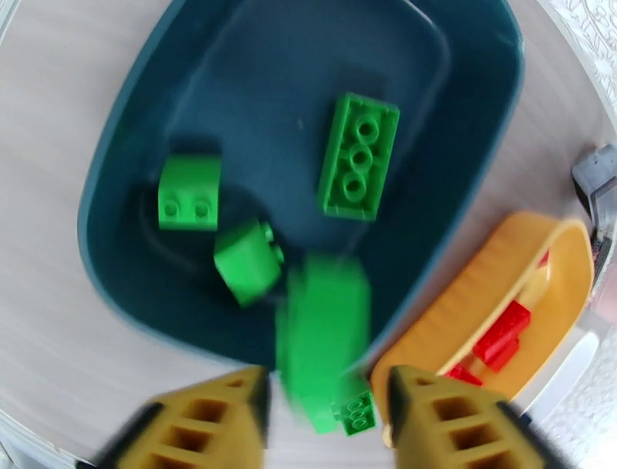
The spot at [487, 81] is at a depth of 6.2 inches.
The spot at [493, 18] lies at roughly 5.1 inches from the camera.
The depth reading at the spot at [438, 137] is 7.2 inches.
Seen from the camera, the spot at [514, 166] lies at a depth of 9.2 inches.
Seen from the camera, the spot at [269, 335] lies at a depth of 6.8 inches.
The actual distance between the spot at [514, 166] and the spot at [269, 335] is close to 9.1 inches.
